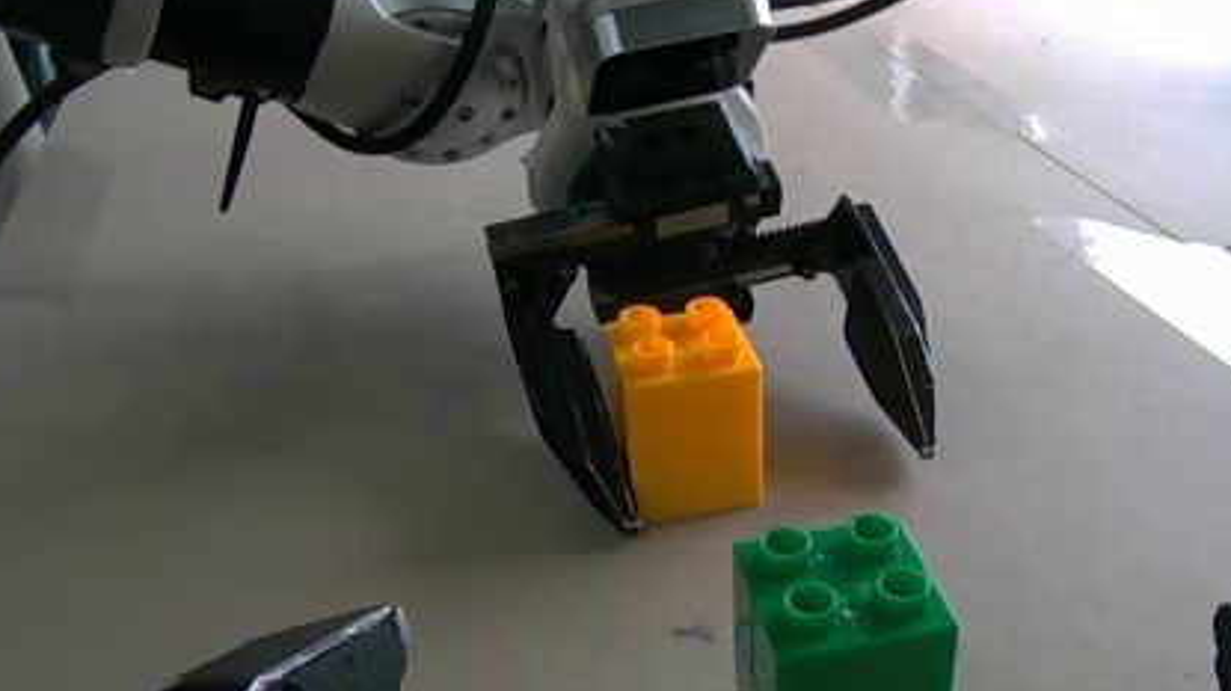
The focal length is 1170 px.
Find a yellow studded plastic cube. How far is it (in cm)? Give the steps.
Position in the image: (689, 366)
Edge pixels: (678, 314), (710, 510)
Apparent span = sqrt((710 - 678)^2 + (510 - 314)^2) = 199 px
Real span ≈ 4.6 cm
Distance = focal length * real span / apparent span = 1170 * 4.6 / 199 = 27.0 cm
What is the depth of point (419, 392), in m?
0.321
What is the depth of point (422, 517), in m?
0.277
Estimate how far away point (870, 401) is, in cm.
31.1
